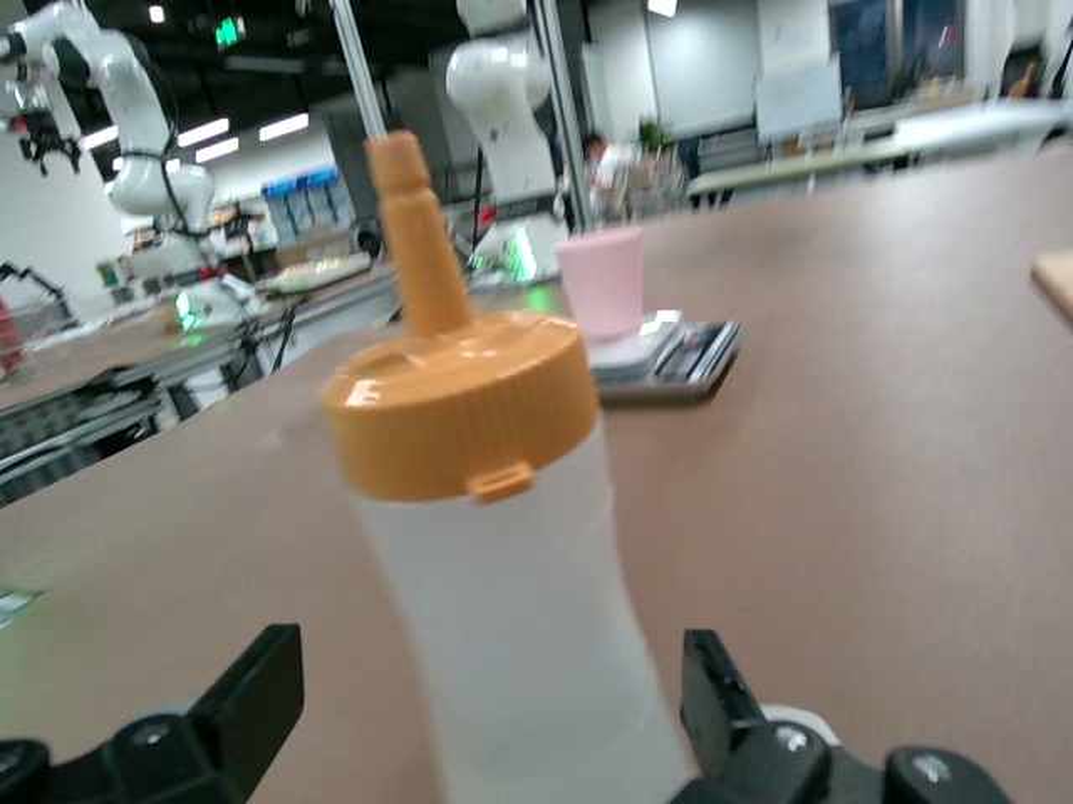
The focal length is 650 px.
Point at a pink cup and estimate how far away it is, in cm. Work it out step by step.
Position in the image: (601, 263)
Edges: (597, 232), (610, 339)
Size in pixels = √((610 − 597)² + (339 − 232)²) = 108 px
Real size ≈ 9.0 cm
Depth = focal length × real size ÷ size in pixels = 650 × 9.0 ÷ 108 = 54.2 cm
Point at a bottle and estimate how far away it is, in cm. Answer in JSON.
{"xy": [466, 431], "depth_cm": 10.2}
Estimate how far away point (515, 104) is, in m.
1.091
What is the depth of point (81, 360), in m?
1.574
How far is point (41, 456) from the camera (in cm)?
123.8
